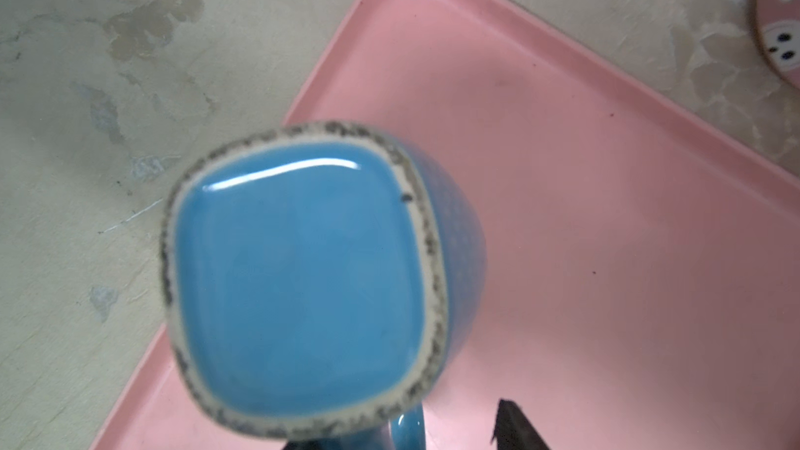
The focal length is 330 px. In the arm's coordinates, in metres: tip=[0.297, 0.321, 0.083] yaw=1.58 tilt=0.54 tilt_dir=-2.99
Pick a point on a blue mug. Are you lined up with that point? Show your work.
Blue mug: pixel (324, 266)
Spot straight below the gripper: (423, 359)
Gap right in the image ≈ -0.012 m
Gap up in the image ≈ 0.043 m
Image right, in the arm's axes = (cos(yaw), sin(yaw)) = (cos(1.58), sin(1.58)) = (-0.009, 1.000)
Image up, in the arm's axes = (-sin(yaw), cos(yaw)) = (-1.000, -0.009)
Move = gap right * image right + gap up * image up = -0.012 * (-0.009, 1.000) + 0.043 * (-1.000, -0.009) = (-0.043, -0.012) m
Goal = tip + move = (0.297, 0.321) + (-0.043, -0.012) = (0.254, 0.309) m
Distance to move = sqrt((-0.043)^2 + (-0.012)^2) = 0.045 m
Lined up (within 0.02 m)? 0.045 >= 0.02, so no
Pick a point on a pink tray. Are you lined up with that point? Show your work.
Pink tray: pixel (685, 330)
Spot straight below the gripper: (423, 359)
Gap right in the image ≈ 0.118 m
Gap up in the image ≈ 0.014 m
Image right, in the arm's axes = (cos(yaw), sin(yaw)) = (cos(1.58), sin(1.58)) = (-0.009, 1.000)
Image up, in the arm's axes = (-sin(yaw), cos(yaw)) = (-1.000, -0.009)
Move = gap right * image right + gap up * image up = 0.118 * (-0.009, 1.000) + 0.014 * (-1.000, -0.009) = (-0.015, 0.118) m
Goal = tip + move = (0.297, 0.321) + (-0.015, 0.118) = (0.282, 0.439) m
Distance to move = sqrt((-0.015)^2 + 0.118^2) = 0.119 m
Lined up (within 0.02 m)? 0.119 >= 0.02, so no
